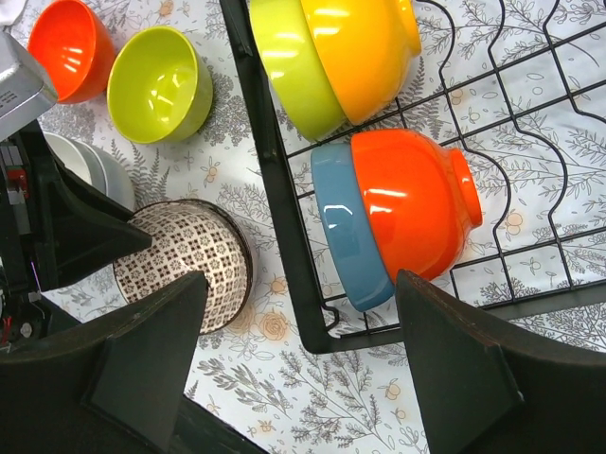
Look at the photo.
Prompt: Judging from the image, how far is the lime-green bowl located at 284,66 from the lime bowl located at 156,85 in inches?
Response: 9.0 in

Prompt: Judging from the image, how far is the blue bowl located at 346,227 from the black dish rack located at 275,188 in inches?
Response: 3.9 in

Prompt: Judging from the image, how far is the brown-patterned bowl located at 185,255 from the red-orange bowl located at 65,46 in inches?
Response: 12.7 in

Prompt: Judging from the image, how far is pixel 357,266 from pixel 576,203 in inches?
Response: 7.0 in

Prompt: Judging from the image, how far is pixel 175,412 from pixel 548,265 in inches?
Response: 10.5 in

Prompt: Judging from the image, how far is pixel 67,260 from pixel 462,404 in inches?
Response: 10.7 in

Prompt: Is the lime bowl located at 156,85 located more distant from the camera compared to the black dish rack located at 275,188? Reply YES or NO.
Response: YES

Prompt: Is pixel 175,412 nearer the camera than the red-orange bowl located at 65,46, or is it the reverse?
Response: Pixel 175,412

